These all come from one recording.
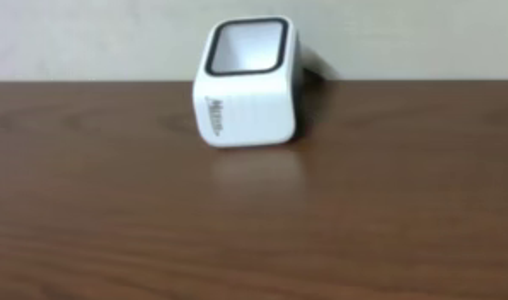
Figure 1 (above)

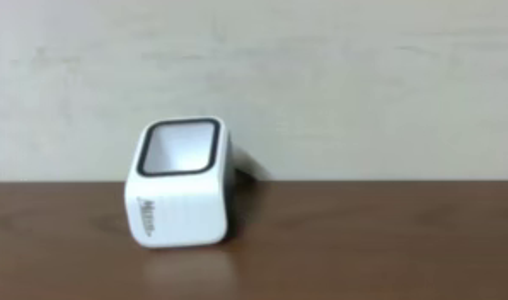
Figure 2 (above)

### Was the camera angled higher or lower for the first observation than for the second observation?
lower

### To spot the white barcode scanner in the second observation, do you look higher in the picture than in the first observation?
no

